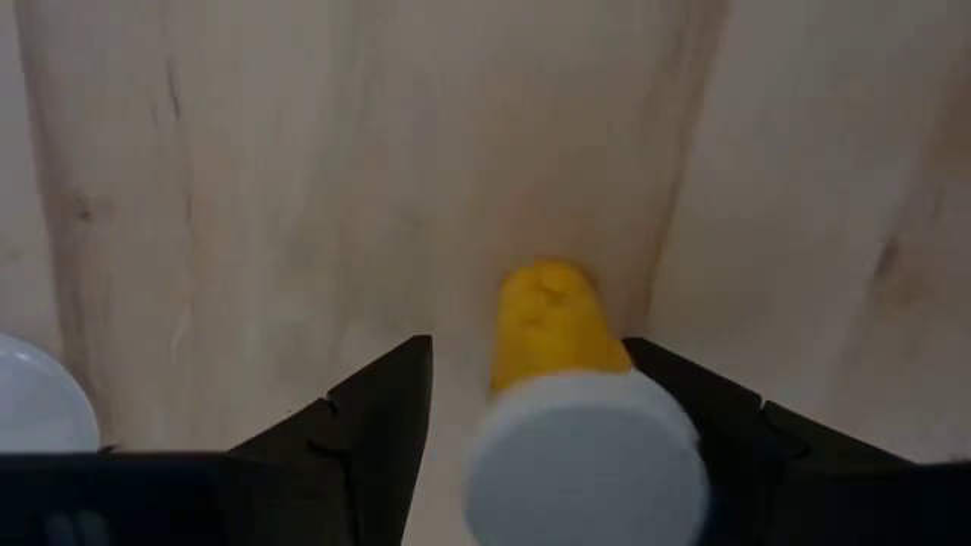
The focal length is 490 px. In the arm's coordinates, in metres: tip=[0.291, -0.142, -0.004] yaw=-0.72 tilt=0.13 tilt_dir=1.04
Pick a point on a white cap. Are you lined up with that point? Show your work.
White cap: at (584, 461)
Going straight down, the gripper lands at: (534, 363)
Gap right in the picture ≈ 0.001 m
Gap up in the picture ≈ 0.012 m, ignoring height (the point only appears below the landing spot because of the viewpoint)
Picture right, in the arm's axes = (cos(yaw), sin(yaw)) = (cos(-0.72), sin(-0.72)) = (0.752, -0.659)
Picture up, in the arm's axes = (-sin(yaw), cos(yaw)) = (0.659, 0.752)
Move = gap right · picture right + gap up · picture up = 0.001 · (0.752, -0.659) + 0.012 · (0.659, 0.752) = (0.009, 0.008) m
Goal = tip + move = (0.291, -0.142) + (0.009, 0.008) = (0.300, -0.134) m
Length of the move = √(0.009² + 0.008²) = 0.012 m
Lined up (within 0.02 m)? 0.012 < 0.02, so yes
